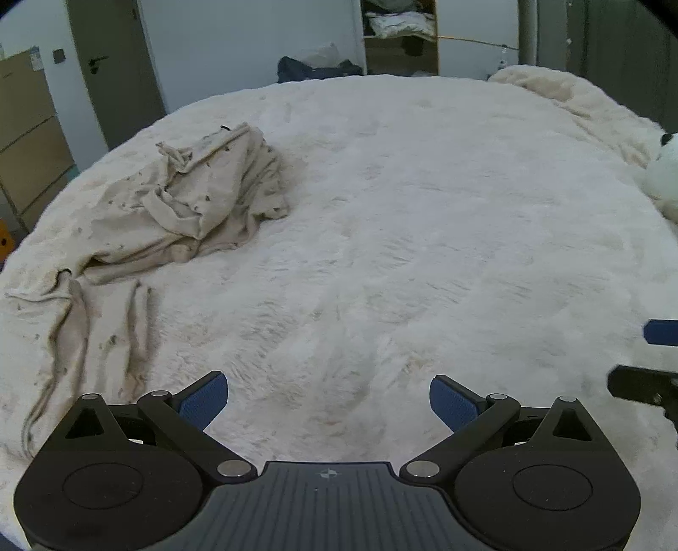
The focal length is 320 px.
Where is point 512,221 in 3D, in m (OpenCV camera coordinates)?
(0.223, -0.097, 0.331)

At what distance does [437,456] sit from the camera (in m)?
0.066

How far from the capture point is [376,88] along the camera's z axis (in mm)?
836

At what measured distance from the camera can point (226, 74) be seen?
183.9 centimetres

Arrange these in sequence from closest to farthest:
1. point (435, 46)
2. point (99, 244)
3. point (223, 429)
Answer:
point (223, 429), point (99, 244), point (435, 46)

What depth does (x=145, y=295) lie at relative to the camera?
285mm

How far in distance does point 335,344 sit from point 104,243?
0.301m

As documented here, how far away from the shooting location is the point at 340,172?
17.27 inches

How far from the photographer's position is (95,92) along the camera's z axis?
50.02 inches

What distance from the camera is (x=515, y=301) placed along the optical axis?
0.819 feet

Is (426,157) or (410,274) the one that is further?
(426,157)

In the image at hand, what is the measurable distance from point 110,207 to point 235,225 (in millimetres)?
204

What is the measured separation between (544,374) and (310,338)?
0.618ft

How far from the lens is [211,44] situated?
5.465 ft

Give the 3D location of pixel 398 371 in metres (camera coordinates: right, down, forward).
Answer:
(0.051, 0.049, 0.221)

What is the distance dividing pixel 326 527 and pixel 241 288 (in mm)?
268

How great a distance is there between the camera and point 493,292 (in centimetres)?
25.9

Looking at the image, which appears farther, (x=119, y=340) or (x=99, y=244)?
(x=99, y=244)

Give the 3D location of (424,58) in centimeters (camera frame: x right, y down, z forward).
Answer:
(61.6, -152.8, 151.5)

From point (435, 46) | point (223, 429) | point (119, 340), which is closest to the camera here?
point (223, 429)

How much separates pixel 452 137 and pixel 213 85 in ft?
7.207

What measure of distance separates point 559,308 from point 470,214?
0.156 metres

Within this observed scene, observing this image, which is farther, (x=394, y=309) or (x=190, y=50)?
(x=190, y=50)
